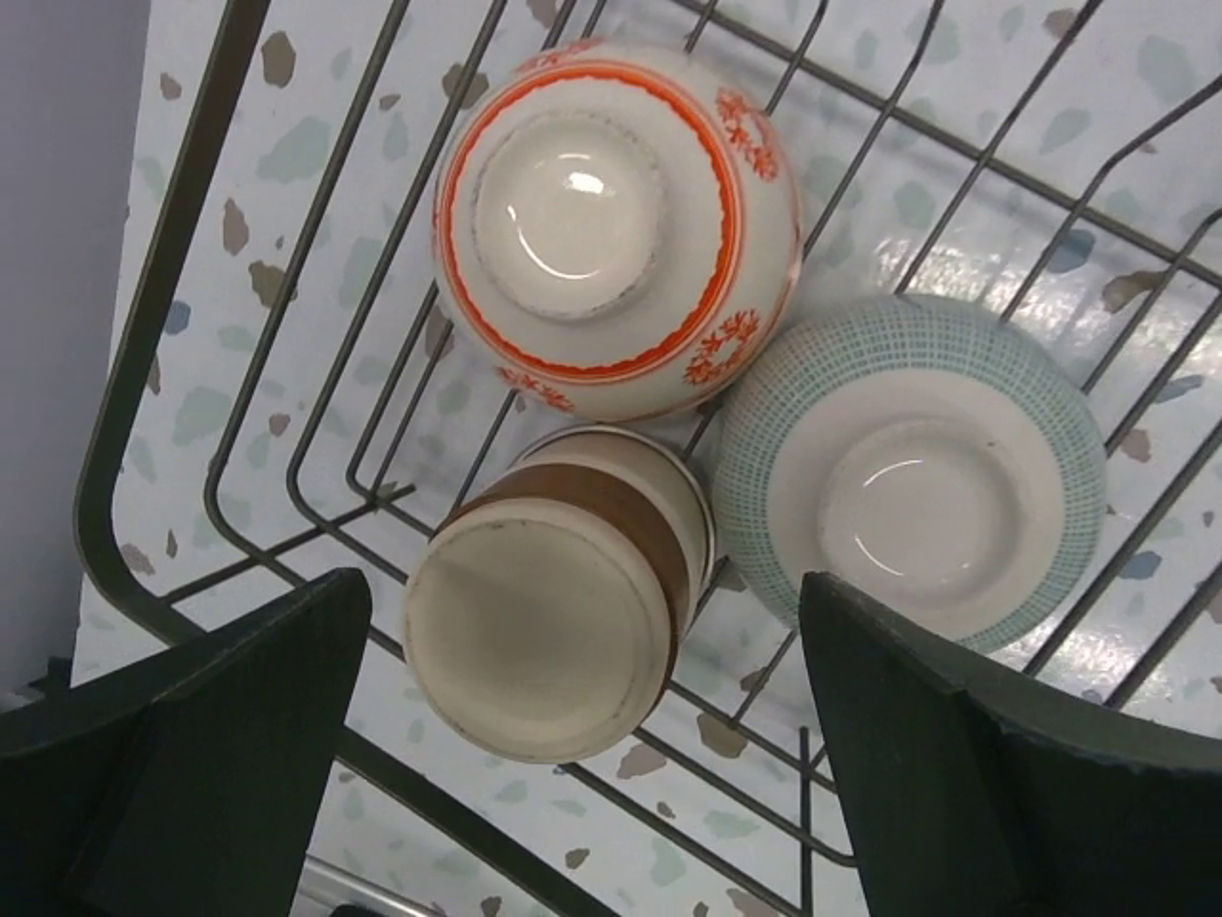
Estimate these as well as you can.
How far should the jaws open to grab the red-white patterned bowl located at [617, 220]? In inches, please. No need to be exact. ~4 inches
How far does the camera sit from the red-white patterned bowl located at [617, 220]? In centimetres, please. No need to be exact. ~17 centimetres
